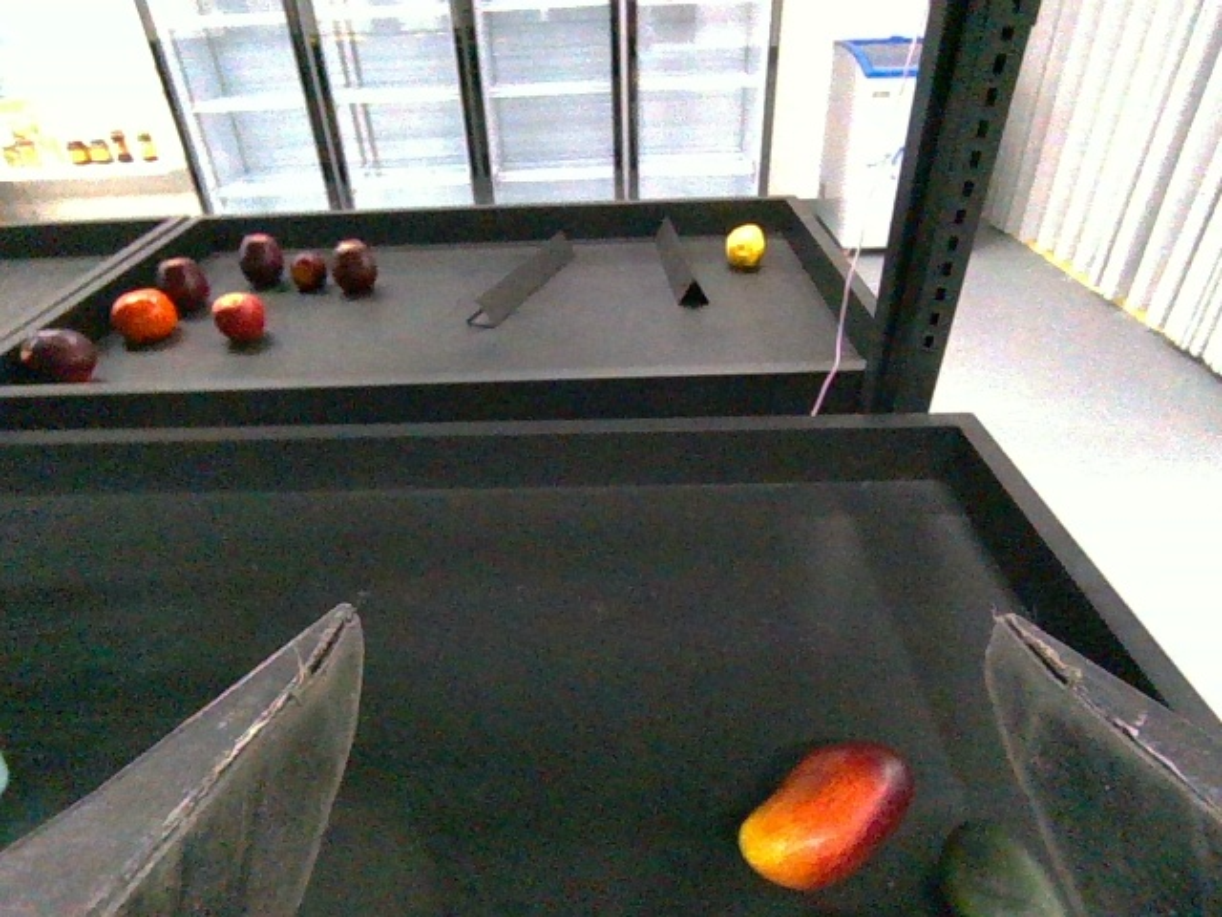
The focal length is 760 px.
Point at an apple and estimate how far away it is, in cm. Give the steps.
Position in the image: (239, 314)
Opposite edges: (238, 293), (238, 341)
Span in the image = 341 - 293 = 48 px
Actual span ≈ 7.1 cm
Depth = focal length * actual span / span in the image = 760 * 7.1 / 48 = 112.4 cm
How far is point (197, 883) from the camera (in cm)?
6.6
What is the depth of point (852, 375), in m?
0.883
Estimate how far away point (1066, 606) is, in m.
0.600
